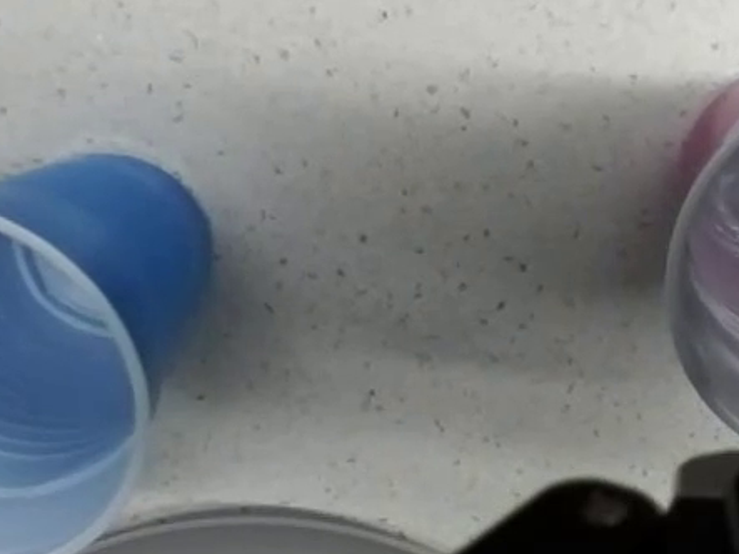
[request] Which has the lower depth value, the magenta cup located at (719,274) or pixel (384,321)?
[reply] the magenta cup located at (719,274)
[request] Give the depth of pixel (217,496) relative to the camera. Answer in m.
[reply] around 0.424 metres
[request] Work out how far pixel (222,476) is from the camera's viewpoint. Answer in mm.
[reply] around 421 millimetres
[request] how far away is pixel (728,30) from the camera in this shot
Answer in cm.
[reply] around 35.4 centimetres
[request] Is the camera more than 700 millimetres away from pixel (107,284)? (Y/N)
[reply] N
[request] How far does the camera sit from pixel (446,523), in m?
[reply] around 0.416 metres
